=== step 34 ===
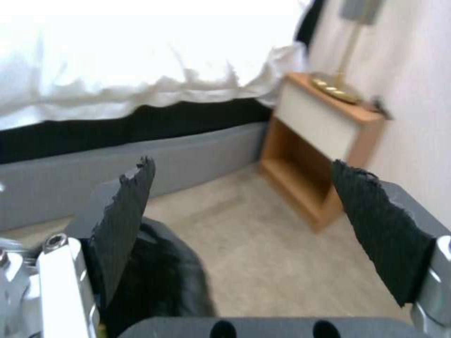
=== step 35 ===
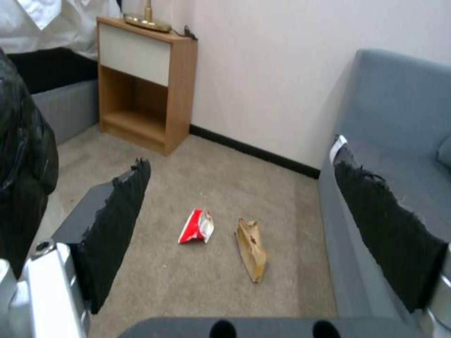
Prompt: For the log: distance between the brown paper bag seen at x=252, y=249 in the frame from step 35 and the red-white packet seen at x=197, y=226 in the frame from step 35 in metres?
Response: 0.208 metres

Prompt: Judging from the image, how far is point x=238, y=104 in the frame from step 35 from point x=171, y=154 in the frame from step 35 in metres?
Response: 0.451 metres

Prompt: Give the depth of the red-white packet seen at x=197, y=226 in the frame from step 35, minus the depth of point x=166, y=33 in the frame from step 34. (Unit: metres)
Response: 0.151 metres

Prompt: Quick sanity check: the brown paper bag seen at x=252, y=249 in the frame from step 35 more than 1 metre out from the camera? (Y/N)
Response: N

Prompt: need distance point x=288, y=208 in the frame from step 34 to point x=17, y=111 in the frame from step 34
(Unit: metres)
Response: 1.037 metres

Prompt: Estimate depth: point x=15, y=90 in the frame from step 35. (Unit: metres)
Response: 0.285 metres

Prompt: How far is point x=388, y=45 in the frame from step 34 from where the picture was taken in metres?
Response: 1.041 metres

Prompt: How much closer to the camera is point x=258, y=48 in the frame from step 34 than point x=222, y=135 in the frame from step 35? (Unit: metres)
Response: 0.604 metres

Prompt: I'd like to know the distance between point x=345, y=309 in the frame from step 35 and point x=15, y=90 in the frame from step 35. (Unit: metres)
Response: 0.758 metres

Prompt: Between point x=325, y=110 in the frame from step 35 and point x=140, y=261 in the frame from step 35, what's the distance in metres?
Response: 1.073 metres

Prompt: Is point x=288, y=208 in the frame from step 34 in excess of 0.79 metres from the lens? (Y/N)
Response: Y

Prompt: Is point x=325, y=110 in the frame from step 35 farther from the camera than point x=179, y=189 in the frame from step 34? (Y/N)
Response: Y

